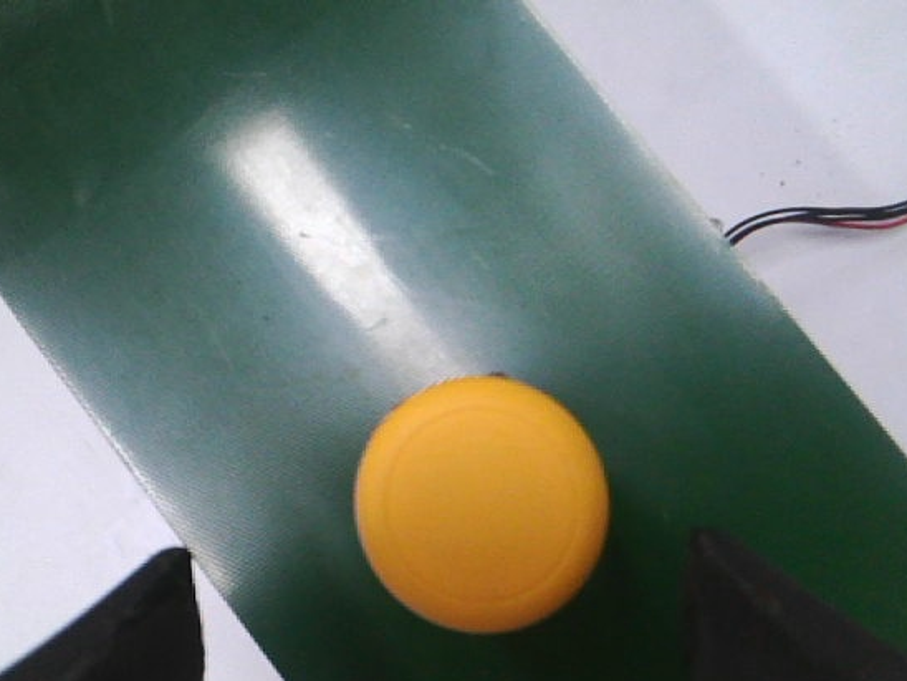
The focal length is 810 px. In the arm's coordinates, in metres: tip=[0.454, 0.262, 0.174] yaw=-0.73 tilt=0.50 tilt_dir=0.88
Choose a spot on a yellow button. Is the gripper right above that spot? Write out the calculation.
Yellow button: at (480, 492)
Spot straight below the gripper: (455, 591)
Gap right in the image ≈ 0.004 m
Gap up in the image ≈ 0.015 m
Image right, in the arm's axes = (cos(yaw), sin(yaw)) = (cos(-0.73), sin(-0.73)) = (0.745, -0.667)
Image up, in the arm's axes = (-sin(yaw), cos(yaw)) = (0.667, 0.745)
Move = gap right × image right + gap up × image up = 0.004 × (0.745, -0.667) + 0.015 × (0.667, 0.745) = (0.013, 0.009) m
Target = tip + move = (0.454, 0.262) + (0.013, 0.009) = (0.467, 0.271) m
Distance to move = √(0.013² + 0.009²) = 0.016 m
Lined up (within 0.02 m)? 0.016 < 0.02, so yes
